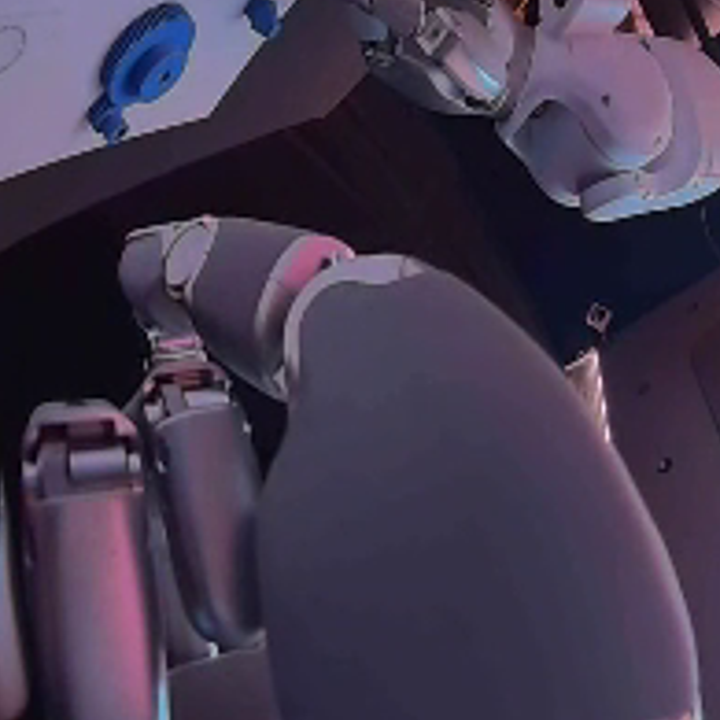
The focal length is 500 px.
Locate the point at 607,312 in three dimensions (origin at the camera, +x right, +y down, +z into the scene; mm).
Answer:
(1434, -217, 2707)

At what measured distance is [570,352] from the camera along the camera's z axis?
2.809 meters

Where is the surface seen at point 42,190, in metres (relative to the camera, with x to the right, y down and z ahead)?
(-0.220, -0.097, 0.295)

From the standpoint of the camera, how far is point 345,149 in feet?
5.442

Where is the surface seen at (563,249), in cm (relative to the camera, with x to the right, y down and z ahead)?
(115.4, -49.4, 268.6)

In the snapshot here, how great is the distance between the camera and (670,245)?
2.528 m

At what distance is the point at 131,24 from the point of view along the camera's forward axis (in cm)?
22.0

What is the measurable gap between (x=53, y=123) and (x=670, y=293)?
3.071 metres

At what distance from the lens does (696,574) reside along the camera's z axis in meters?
1.479

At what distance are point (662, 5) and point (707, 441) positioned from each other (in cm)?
138.2

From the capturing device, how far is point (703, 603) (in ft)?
4.550

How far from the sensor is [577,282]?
271.5 cm

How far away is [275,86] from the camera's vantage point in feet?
1.689

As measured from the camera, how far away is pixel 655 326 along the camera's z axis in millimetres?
2530

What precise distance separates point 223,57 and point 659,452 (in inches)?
87.17
